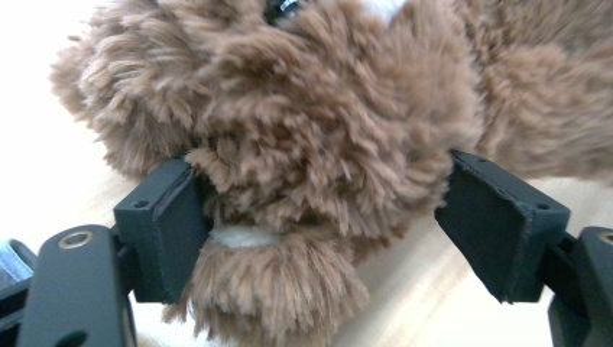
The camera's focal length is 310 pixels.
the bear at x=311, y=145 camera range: 8.3 cm.
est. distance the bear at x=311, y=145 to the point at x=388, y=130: 2.2 cm.
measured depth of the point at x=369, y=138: 8.5 cm.
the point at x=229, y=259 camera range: 9.0 cm.
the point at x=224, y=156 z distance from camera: 8.6 cm.
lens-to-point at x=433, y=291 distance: 14.6 cm.
